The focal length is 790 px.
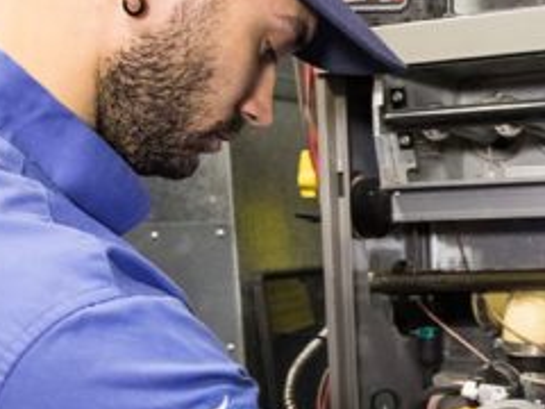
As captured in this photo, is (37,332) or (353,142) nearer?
(37,332)

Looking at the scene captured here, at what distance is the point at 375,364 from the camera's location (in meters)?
1.20

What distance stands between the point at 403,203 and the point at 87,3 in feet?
1.58

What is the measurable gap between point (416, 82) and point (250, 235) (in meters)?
0.58

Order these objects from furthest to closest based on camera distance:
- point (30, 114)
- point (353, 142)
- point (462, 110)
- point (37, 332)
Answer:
point (353, 142) > point (462, 110) > point (30, 114) > point (37, 332)

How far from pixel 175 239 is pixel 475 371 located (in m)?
0.65

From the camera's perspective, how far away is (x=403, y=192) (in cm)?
106

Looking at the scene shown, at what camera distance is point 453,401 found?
108 centimetres

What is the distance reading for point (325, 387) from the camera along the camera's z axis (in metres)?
1.33

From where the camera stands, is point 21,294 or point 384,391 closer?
point 21,294

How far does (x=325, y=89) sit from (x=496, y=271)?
0.35m

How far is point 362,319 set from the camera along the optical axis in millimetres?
1186

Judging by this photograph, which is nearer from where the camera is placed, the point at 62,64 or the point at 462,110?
the point at 62,64

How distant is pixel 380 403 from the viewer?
1.19m

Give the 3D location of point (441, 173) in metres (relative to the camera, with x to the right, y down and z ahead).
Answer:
(0.24, -0.04, 1.09)

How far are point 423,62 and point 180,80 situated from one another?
12.9 inches

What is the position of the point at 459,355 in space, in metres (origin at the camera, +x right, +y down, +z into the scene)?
(0.28, 0.22, 1.15)

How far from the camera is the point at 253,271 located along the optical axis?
1.56m

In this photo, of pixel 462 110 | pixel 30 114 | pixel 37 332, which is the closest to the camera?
pixel 37 332

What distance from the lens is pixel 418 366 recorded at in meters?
1.23

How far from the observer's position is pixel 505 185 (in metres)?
0.96

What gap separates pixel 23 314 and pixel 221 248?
91 cm

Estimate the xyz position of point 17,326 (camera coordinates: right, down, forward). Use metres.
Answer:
(-0.15, 0.08, 0.60)
